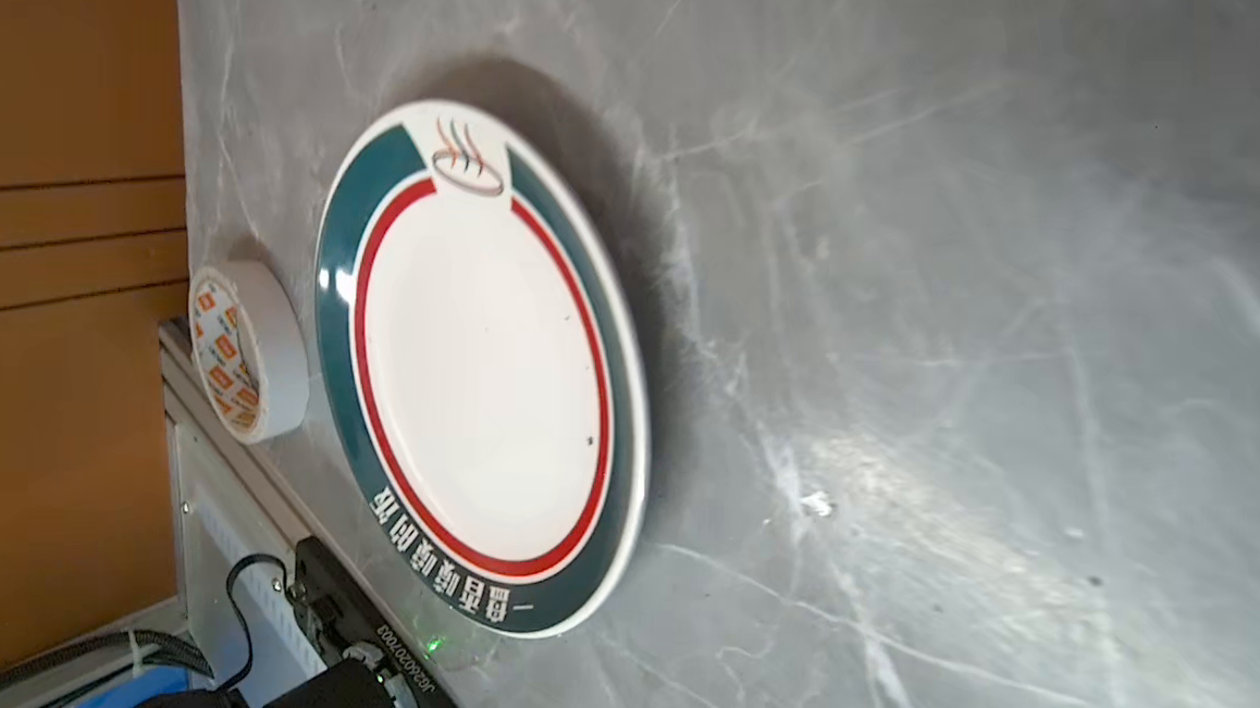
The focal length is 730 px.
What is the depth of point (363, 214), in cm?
28.7
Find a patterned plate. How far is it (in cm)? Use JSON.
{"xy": [481, 375], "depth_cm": 27.2}
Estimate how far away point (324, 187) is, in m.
0.328
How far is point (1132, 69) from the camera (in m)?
0.128
